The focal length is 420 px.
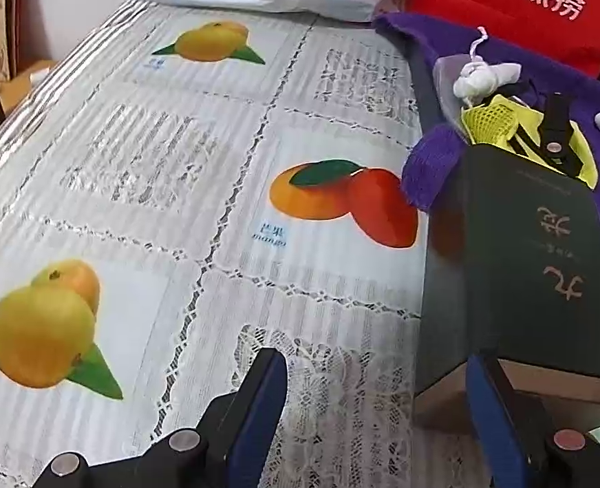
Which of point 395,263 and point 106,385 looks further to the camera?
point 395,263

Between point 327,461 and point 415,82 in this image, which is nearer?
point 327,461

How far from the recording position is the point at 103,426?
0.476 ft

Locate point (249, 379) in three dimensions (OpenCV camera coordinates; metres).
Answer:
(-0.014, 0.034, 0.104)

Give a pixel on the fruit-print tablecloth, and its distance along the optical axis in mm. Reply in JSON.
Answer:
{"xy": [122, 200], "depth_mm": 207}

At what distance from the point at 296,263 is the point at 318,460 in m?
0.090

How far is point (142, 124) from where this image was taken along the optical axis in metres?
0.240

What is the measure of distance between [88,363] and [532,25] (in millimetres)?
450

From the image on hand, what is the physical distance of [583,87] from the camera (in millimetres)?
336

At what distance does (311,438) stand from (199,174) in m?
0.145

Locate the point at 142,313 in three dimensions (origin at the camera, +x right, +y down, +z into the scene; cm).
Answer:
(-7.0, 2.9, 17.5)

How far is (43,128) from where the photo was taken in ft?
0.749

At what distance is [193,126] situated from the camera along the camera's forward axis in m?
0.245

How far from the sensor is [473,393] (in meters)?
0.103

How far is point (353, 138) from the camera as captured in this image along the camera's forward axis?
0.843 ft

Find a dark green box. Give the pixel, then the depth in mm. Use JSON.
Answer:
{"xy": [528, 283], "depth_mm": 138}

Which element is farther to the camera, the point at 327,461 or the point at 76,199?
the point at 76,199

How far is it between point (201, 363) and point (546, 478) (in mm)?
137

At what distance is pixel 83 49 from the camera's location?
281mm
